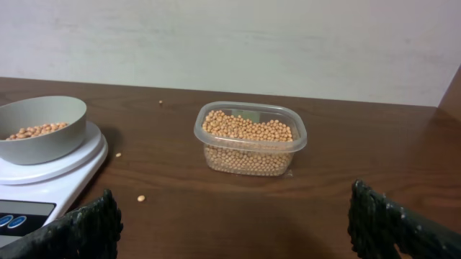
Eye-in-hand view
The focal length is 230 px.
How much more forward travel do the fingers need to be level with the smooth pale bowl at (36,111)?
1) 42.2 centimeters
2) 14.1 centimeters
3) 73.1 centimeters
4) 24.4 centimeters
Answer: 4
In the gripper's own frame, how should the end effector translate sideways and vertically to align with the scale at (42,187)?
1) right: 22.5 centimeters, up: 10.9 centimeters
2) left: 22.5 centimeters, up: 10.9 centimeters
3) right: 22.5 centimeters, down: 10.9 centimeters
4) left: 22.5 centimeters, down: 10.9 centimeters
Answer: 4
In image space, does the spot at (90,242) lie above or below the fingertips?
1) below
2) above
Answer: 1
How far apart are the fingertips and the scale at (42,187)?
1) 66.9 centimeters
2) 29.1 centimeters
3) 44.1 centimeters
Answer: 2
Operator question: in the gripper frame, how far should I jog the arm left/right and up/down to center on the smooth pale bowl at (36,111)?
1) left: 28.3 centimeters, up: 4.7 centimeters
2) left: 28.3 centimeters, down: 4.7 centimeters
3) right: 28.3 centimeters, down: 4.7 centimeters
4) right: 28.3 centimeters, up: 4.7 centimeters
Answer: 2
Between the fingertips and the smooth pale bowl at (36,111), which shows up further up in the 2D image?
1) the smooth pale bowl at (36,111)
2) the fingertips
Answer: 1
